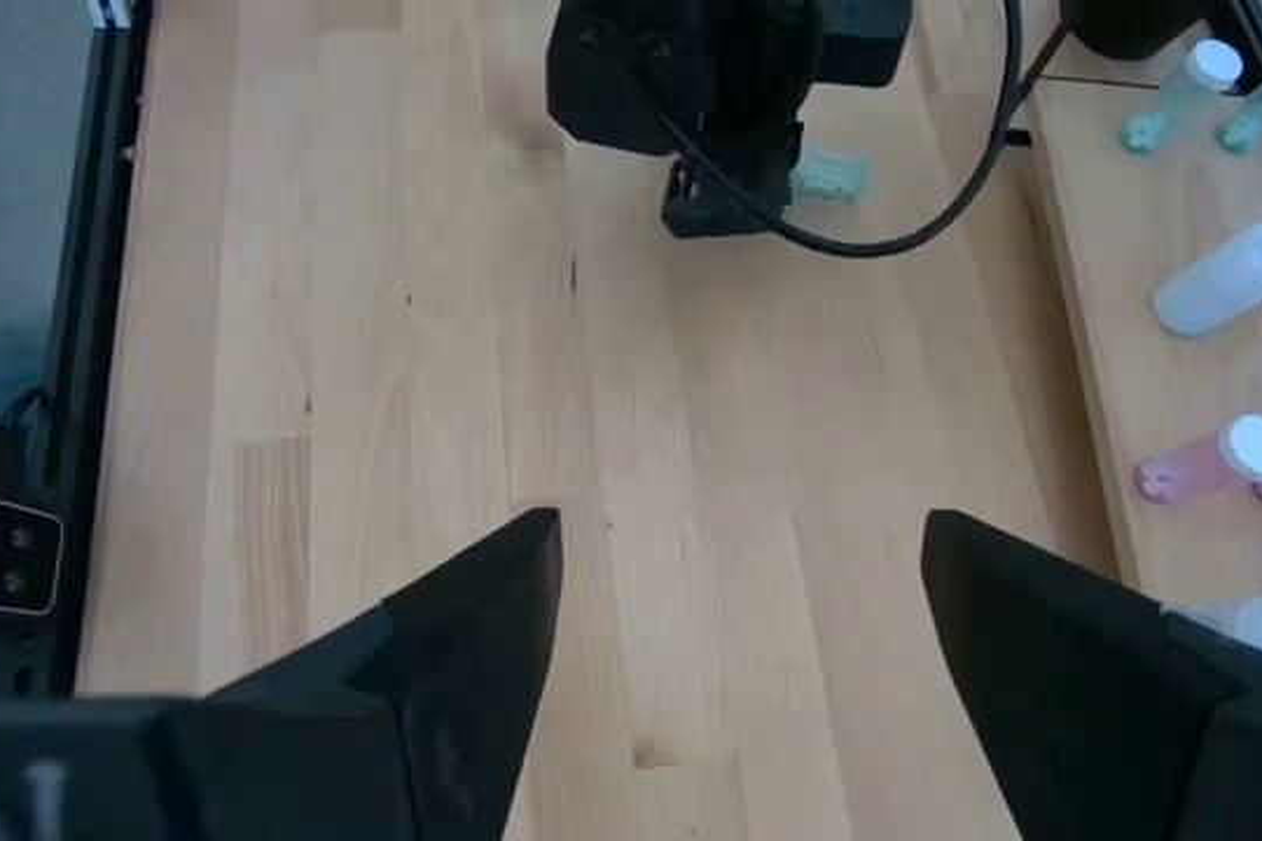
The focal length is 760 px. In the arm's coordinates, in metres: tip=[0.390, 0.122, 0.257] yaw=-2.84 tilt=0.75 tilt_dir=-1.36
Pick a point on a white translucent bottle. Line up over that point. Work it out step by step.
White translucent bottle: at (1211, 68)
Going straight down, the gripper lands at: (651, 669)
Gap right in the picture ≈ 0.277 m
Gap up in the picture ≈ 0.288 m
Picture right, in the arm's axes = (cos(yaw), sin(yaw)) = (cos(-2.84), sin(-2.84)) = (-0.955, -0.297)
Picture up, in the arm's axes = (-sin(yaw), cos(yaw)) = (0.297, -0.955)
Move = gap right × picture right + gap up × picture up = 0.277 × (-0.955, -0.297) + 0.288 × (0.297, -0.955) = (-0.179, -0.357) m
Goal = tip + move = (0.390, 0.122) + (-0.179, -0.357) = (0.211, -0.235) m
Distance to move = √((-0.179)² + (-0.357)²) = 0.399 m
Lined up before moving (within 0.02 m)? 0.399 ≥ 0.02, so no
